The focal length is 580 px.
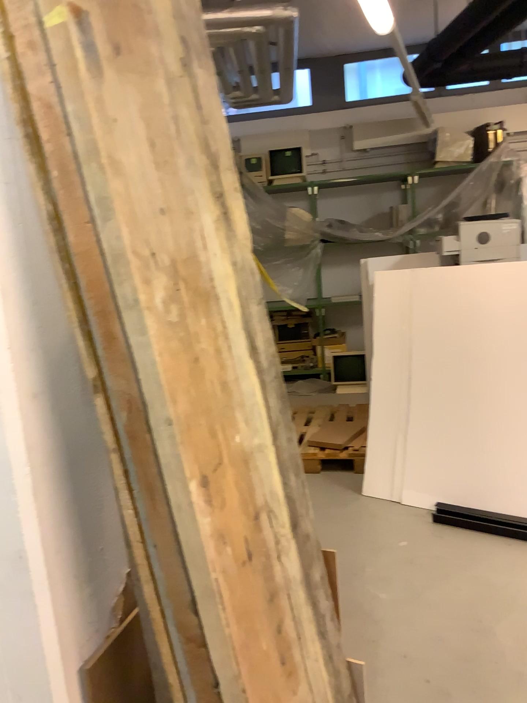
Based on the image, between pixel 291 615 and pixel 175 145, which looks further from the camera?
pixel 291 615

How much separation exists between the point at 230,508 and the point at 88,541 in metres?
0.46

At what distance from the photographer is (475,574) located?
8.69 feet

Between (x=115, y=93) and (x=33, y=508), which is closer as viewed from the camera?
(x=115, y=93)

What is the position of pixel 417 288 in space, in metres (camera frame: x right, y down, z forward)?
(0.93, -0.33, 3.49)

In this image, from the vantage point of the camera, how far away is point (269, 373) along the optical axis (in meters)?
1.43

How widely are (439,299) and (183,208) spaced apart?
257cm

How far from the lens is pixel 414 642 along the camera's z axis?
224cm

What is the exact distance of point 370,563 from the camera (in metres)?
2.81

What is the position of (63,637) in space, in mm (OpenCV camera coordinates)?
(-419, 616, 1226)

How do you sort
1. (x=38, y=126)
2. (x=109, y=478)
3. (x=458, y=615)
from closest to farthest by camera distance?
(x=38, y=126) → (x=109, y=478) → (x=458, y=615)

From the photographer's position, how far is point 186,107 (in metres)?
1.25

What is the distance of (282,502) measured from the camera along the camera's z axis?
1.32 m

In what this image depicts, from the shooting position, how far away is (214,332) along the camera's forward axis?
1.15 m

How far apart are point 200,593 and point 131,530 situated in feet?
0.56

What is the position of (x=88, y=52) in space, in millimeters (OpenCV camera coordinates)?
(-288, -481, 963)

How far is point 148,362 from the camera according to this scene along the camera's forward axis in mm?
990

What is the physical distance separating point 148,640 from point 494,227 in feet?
12.1

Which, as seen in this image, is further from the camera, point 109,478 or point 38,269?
point 38,269

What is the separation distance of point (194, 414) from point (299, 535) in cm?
51

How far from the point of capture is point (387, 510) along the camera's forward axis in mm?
3357

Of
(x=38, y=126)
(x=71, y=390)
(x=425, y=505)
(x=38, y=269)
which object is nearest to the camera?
(x=38, y=126)

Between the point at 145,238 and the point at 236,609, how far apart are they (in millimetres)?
683
